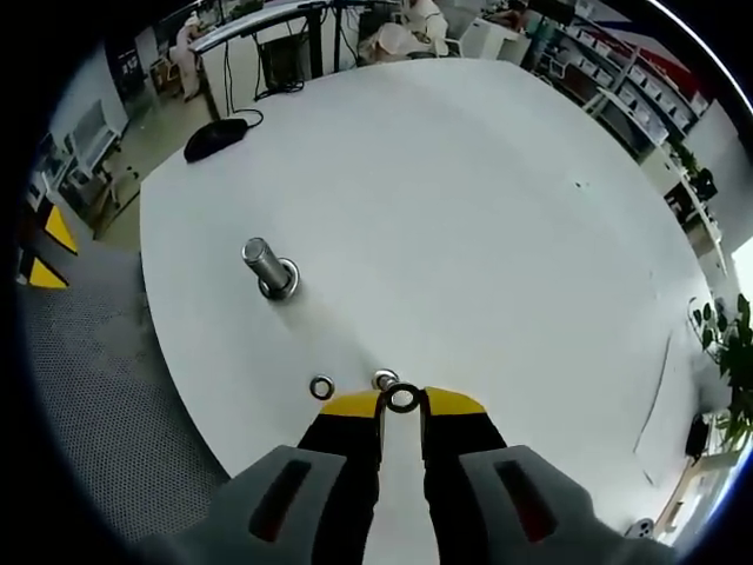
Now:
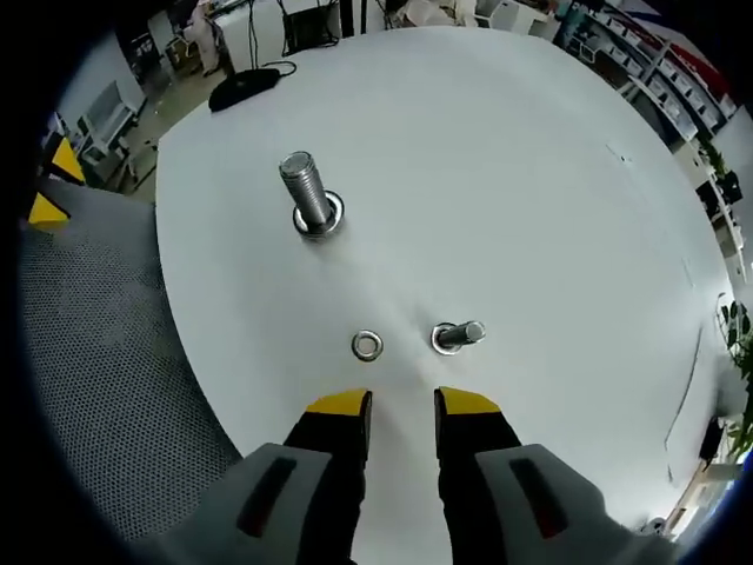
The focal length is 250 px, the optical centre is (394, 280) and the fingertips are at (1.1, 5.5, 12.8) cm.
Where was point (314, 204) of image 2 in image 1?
[272, 276]
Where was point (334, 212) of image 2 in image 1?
[292, 277]
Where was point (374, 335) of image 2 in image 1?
[328, 379]
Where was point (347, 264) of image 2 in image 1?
[306, 321]
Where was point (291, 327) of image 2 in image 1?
[261, 373]
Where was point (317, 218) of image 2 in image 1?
[276, 284]
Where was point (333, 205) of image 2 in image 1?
[290, 271]
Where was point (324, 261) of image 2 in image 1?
[285, 319]
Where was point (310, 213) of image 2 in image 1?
[270, 281]
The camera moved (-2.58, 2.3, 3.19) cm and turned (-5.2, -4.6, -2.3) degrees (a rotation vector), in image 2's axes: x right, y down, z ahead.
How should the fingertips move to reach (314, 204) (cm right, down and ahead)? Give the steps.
Match in image 1: (272, 276)
Lens distortion: too large to triangulate
Depth ≈ 13.6 cm
Right of the camera ≈ -4.7 cm
Down from the camera ≈ -4.5 cm
From the fingertips = (right, down, depth) - fingertips = (-4.7, -4.5, 13.6) - (1.1, 5.5, 12.8) = (-5.8, -10.0, 0.8) cm
Between the fingers? no
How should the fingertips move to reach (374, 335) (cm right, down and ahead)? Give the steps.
Match in image 1: (328, 379)
Lens distortion: too large to triangulate
Depth ≈ 15.1 cm
Right of the camera = (x - centre x) · depth / focal length = (374 - 394) · 15.1 / 250 = -1.2 cm
Down from the camera = (y - centre y) · depth / focal length = (335 - 280) · 15.1 / 250 = 3.3 cm
From the fingertips = (right, down, depth) - fingertips = (-1.2, 3.3, 15.1) - (1.1, 5.5, 12.8) = (-2.3, -2.2, 2.3) cm
Between the fingers? no
